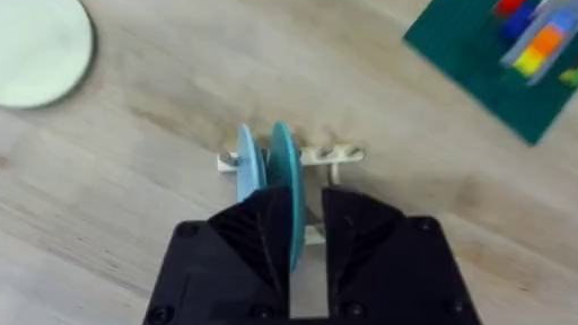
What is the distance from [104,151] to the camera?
14.42 inches

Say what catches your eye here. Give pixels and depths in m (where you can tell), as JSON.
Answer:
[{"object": "paler light-blue plate", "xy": [245, 164]}, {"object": "teal plate", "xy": [285, 181]}, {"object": "pale cream plate", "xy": [20, 41], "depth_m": 0.365}]

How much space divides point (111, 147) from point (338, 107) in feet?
0.667

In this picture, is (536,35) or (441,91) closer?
(536,35)

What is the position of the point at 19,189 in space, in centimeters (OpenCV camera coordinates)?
(-23.0, 2.3, 36.2)

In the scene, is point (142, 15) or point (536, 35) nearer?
point (536, 35)

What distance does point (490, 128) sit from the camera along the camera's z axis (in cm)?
38.0

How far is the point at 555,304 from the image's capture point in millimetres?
374

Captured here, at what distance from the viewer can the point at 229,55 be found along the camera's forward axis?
375 millimetres

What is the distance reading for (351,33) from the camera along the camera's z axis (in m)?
0.379

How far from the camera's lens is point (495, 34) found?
37.9 cm

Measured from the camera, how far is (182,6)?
1.232 ft

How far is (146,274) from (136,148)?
110 mm

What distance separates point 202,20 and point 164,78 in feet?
0.205

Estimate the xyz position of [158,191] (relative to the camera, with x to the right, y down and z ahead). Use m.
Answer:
(-0.114, 0.025, 0.366)

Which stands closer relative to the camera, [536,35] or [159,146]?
[536,35]

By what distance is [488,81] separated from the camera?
1.241 ft

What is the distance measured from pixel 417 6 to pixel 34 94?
34.9cm
